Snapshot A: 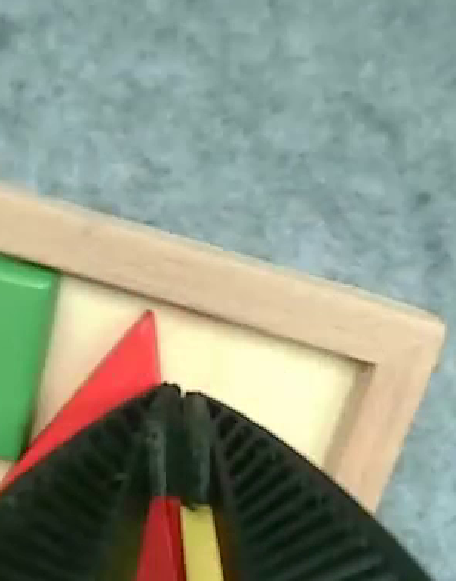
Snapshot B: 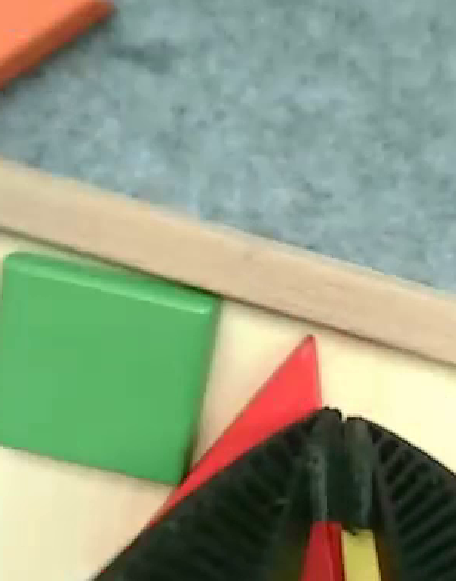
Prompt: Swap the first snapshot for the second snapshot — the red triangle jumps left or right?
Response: Right.

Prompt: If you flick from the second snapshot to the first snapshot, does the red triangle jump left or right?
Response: Left.

